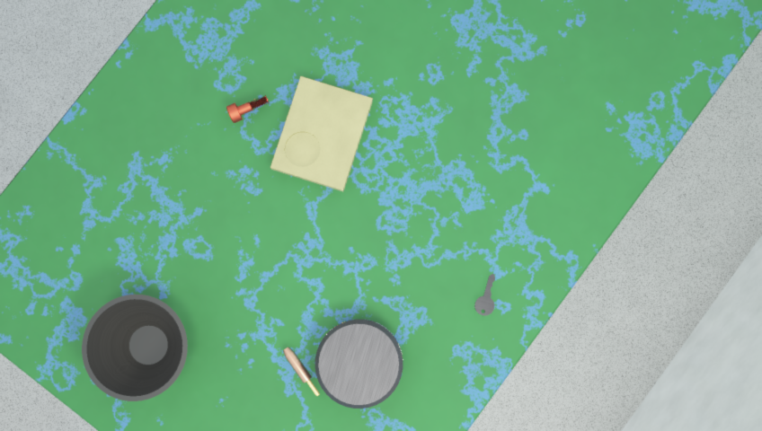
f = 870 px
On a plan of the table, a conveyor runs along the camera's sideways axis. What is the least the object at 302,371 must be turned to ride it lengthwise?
~54°
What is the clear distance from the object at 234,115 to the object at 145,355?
~193mm
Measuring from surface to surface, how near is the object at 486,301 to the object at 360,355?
~84mm
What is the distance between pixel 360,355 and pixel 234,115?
~271mm
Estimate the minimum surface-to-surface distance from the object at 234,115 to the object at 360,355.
~229mm
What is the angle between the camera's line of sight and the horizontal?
~84°
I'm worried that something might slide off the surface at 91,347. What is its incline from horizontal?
~71°
